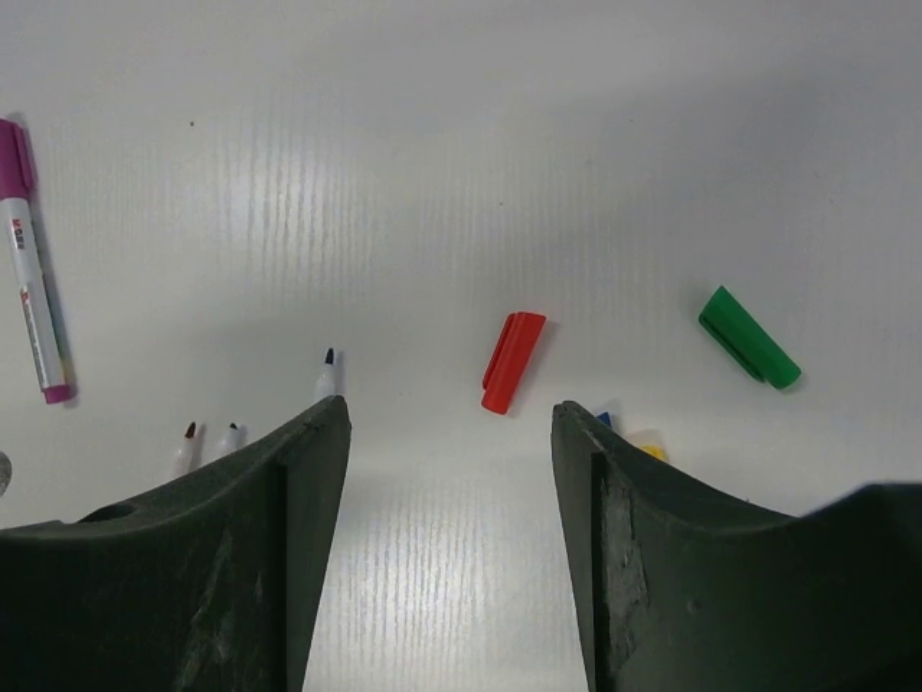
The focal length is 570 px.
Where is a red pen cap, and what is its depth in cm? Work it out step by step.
Pixel: (523, 327)
Opposite edges: (488, 410), (529, 313)
Apparent size = sqrt((529 - 488)**2 + (410 - 313)**2) = 105 px
Real size ~ 4.1 cm
Depth = focal length * real size / apparent size = 570 * 4.1 / 105 = 22.3 cm
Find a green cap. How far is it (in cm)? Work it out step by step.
Pixel: (725, 317)
Opposite edges: (708, 301), (787, 385)
Apparent size = sqrt((787 - 708)**2 + (385 - 301)**2) = 115 px
Real size ~ 4.0 cm
Depth = focal length * real size / apparent size = 570 * 4.0 / 115 = 19.8 cm
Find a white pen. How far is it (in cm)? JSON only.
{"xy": [324, 382], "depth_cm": 24.2}
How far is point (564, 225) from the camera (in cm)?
22.3
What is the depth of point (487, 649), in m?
0.228
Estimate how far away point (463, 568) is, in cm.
23.0
